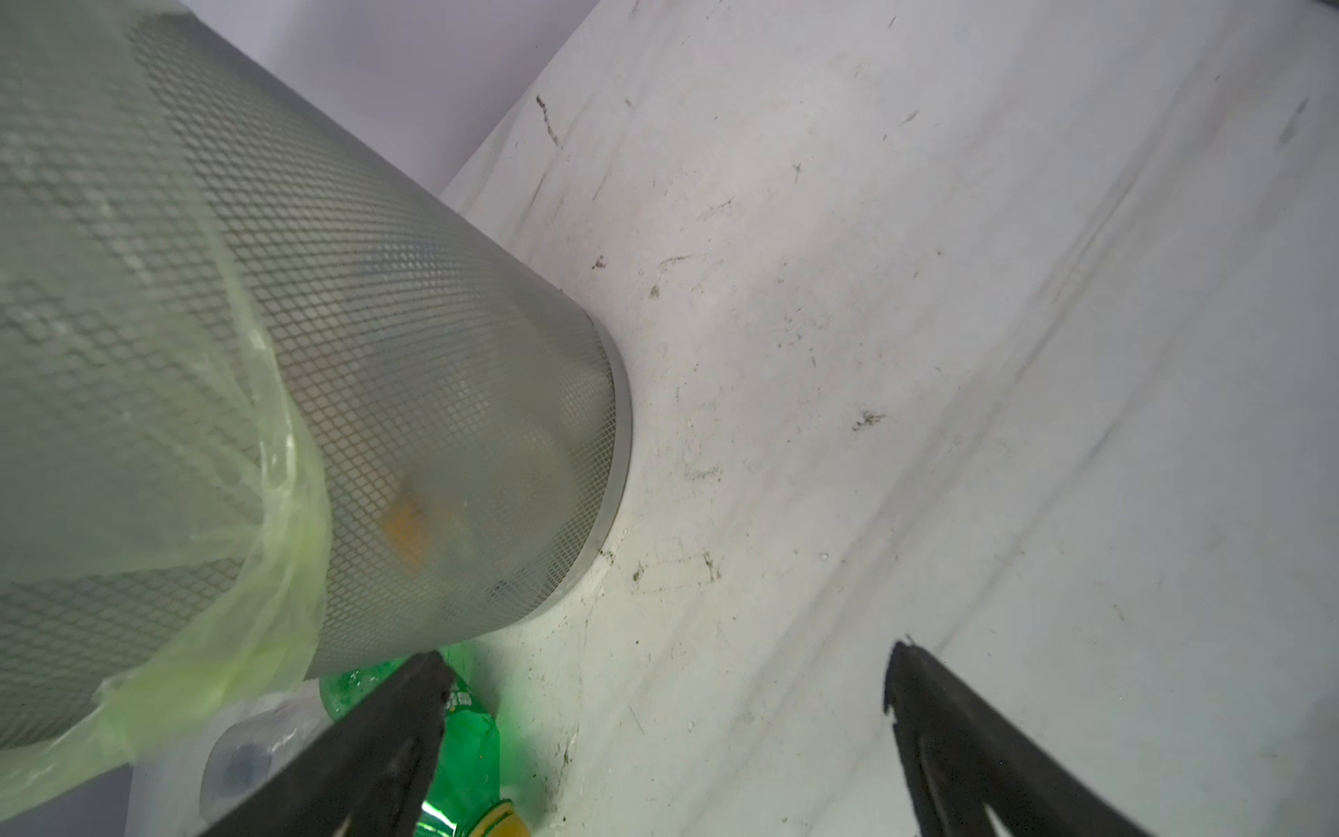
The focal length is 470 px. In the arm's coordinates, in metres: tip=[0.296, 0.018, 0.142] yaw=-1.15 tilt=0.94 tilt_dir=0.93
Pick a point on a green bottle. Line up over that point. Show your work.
Green bottle: pixel (472, 755)
Spot straight below the gripper: (833, 626)
Error right in the picture ≈ -0.183 m
Error up in the picture ≈ -0.066 m
Picture right, in the arm's axes = (cos(yaw), sin(yaw)) = (cos(-1.15), sin(-1.15)) = (0.408, -0.913)
Picture up, in the arm's axes = (-sin(yaw), cos(yaw)) = (0.913, 0.408)
Move = error right * picture right + error up * picture up = -0.183 * (0.408, -0.913) + (-0.066) * (0.913, 0.408) = (-0.135, 0.140) m
New position = tip + move = (0.296, 0.018) + (-0.135, 0.140) = (0.161, 0.158) m
Distance to move = sqrt((-0.135)^2 + 0.140^2) = 0.194 m
Already lined up (within 0.02 m)? 0.194 >= 0.02, so no
